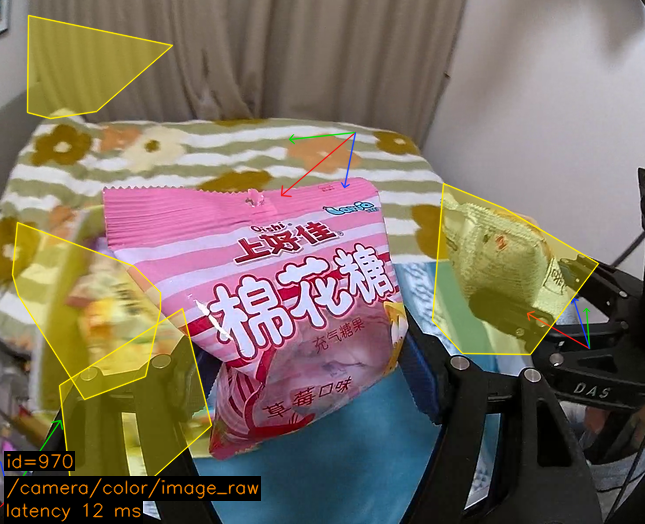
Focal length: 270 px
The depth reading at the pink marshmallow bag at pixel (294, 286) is 8.6 centimetres.
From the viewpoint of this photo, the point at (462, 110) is 102.5 centimetres away.
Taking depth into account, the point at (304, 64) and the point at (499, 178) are 98.5 centimetres apart.
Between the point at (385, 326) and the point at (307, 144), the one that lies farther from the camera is the point at (307, 144).
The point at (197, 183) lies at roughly 78.9 centimetres from the camera.
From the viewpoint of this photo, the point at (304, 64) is 100.4 centimetres away.
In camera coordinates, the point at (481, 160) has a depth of 94.8 centimetres.
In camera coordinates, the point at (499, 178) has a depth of 86.0 centimetres.
